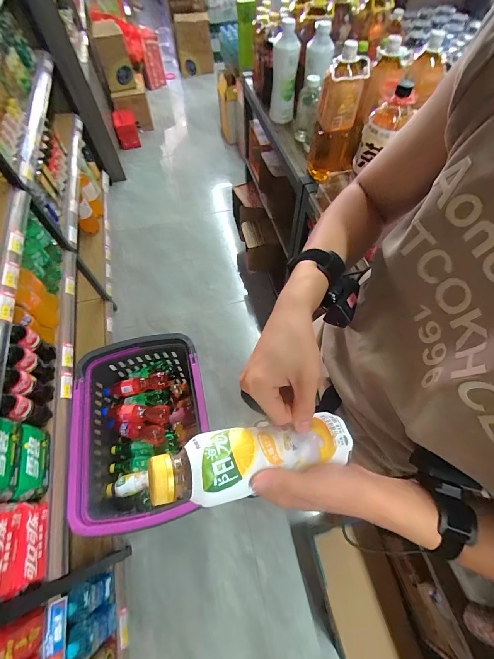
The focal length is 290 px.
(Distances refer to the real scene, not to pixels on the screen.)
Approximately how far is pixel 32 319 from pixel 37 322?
0.03m

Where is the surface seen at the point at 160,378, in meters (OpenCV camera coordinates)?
(-0.339, 0.192, 1.136)

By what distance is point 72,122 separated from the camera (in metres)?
1.60

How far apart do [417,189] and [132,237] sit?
6.352 ft

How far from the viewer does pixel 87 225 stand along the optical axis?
1721 millimetres

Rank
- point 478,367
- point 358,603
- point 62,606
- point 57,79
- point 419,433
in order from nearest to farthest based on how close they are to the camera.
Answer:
point 478,367 → point 419,433 → point 62,606 → point 358,603 → point 57,79

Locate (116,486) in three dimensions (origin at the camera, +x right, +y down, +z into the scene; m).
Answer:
(-0.443, 0.534, 0.985)

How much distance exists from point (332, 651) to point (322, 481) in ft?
4.04

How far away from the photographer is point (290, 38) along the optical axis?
103.1 cm

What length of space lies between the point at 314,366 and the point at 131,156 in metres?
2.73

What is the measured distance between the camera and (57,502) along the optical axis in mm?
829

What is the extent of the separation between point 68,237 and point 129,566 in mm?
1417

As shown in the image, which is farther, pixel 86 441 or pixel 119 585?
pixel 119 585

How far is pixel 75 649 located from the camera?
0.80 metres

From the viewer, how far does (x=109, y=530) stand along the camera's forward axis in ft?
2.59

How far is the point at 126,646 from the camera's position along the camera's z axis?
1.00 m

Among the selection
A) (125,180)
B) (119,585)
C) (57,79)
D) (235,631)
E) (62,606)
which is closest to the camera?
(62,606)

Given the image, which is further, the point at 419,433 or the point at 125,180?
the point at 125,180

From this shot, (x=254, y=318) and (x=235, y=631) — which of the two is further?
(x=254, y=318)

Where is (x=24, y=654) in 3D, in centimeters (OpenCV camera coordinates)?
(-47.0, 68.5, 61.0)

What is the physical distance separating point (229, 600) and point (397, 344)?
1221 mm

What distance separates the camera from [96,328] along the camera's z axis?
5.624 ft

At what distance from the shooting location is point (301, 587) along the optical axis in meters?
1.08
